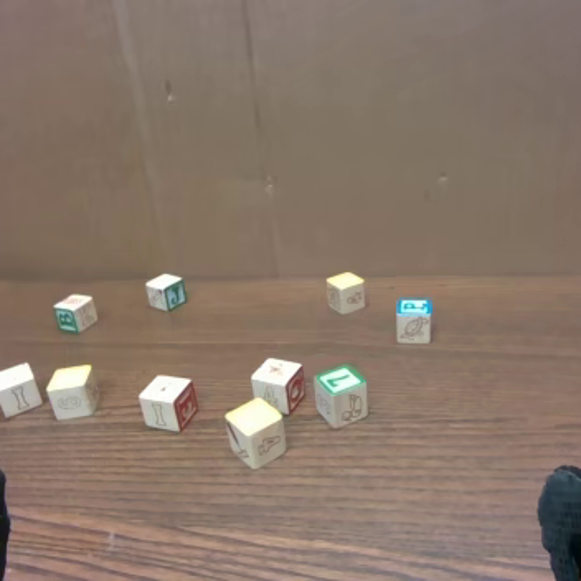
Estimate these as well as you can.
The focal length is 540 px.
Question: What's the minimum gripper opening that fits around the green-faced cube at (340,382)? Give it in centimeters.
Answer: roughly 3.8 centimeters

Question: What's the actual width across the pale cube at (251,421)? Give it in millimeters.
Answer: It's about 40 millimeters across.

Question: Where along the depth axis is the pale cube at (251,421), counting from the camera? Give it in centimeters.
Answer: It's 36.1 centimeters away.

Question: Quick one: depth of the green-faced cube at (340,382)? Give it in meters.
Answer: It's roughly 0.390 meters from the lens.

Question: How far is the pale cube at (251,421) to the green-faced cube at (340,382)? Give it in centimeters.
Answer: Looks like 7.3 centimeters.

